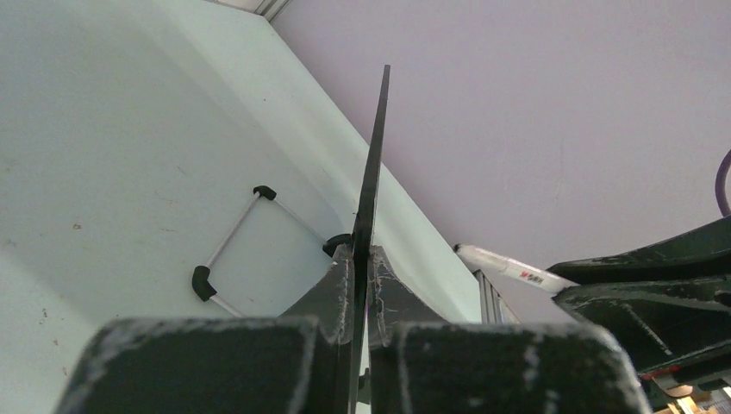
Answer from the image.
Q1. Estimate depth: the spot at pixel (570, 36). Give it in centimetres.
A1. 66.1 cm from the camera.

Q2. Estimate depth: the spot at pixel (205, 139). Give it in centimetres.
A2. Somewhere near 37.7 cm.

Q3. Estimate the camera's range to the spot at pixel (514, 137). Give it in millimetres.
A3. Looks like 741 mm.

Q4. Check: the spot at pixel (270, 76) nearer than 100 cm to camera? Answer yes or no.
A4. Yes.

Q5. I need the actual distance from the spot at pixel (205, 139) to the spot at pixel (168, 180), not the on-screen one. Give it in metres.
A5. 0.083 m or so.

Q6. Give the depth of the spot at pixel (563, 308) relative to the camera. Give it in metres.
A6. Roughly 0.211 m from the viewpoint.

